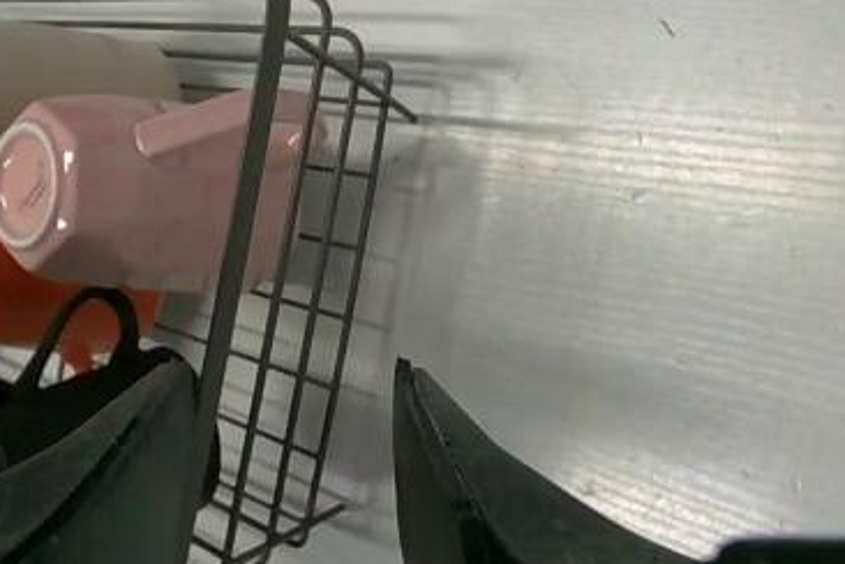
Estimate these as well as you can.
Query: how far is the pink mug seen at (109, 186) in front of gripper along the direction its pointing
Result: 15.3 cm
Query: Is the orange mug seen at (12, 303) less than 13 cm from the gripper's fingertips?
Result: nope
Query: Is the pink mug seen at (109, 186) to the gripper's left or to its right?
Result: left
